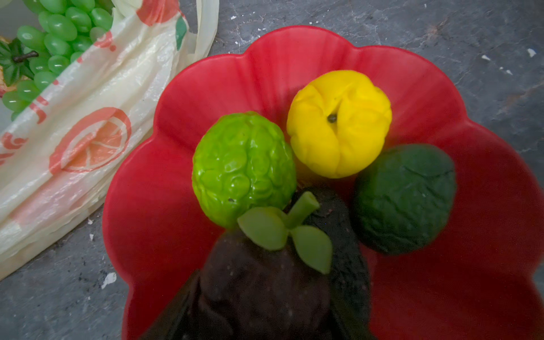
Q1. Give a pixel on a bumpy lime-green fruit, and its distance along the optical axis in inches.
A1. <244, 168>, 4 inches

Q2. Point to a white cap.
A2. There isn't a white cap in this view.

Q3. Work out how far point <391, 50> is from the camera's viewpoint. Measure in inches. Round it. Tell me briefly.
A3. 6 inches, roughly.

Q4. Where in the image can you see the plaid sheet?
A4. I can't tell, because I don't see any plaid sheet.

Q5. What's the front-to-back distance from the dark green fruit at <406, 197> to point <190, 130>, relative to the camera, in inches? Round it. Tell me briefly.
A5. by 2 inches

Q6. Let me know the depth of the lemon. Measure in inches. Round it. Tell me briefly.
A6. 4 inches, roughly.

